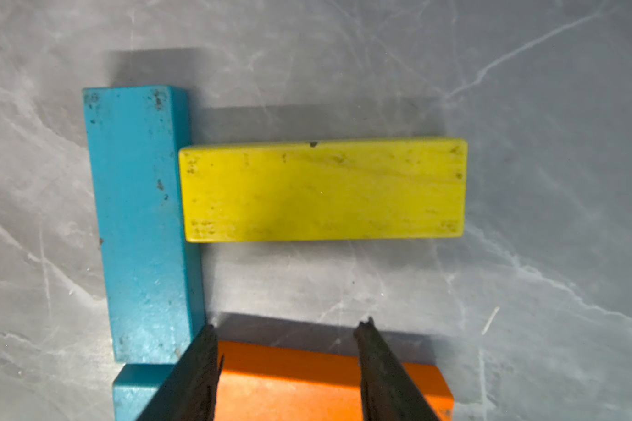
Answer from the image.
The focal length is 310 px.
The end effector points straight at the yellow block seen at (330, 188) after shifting 12 millimeters right and 38 millimeters up.
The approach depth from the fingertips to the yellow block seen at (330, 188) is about 22 millimeters.
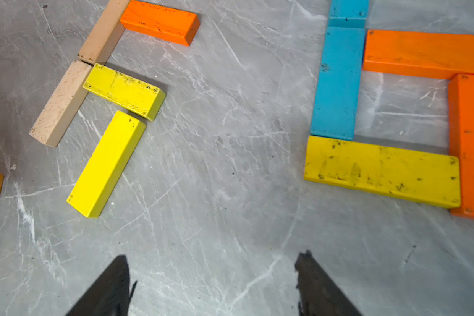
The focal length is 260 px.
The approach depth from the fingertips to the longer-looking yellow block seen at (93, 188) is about 119 millimeters.
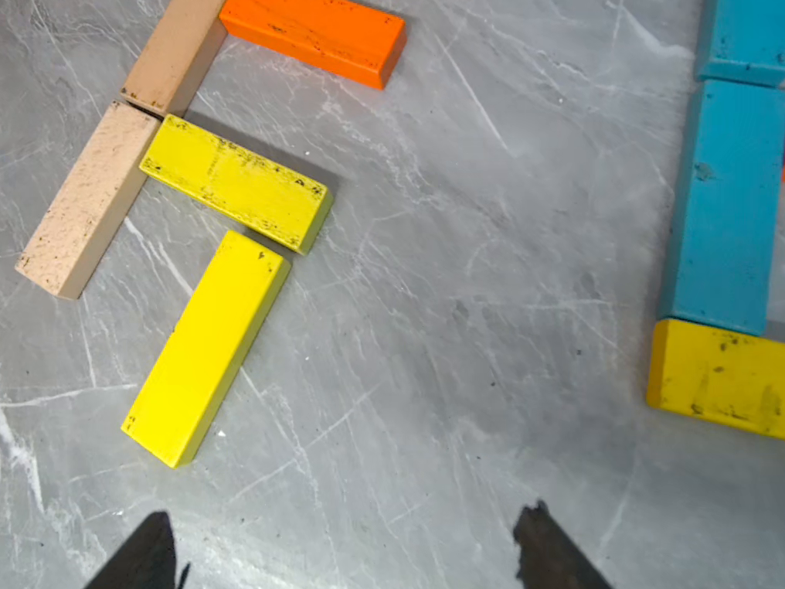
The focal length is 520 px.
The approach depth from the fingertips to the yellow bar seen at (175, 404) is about 101 millimeters.
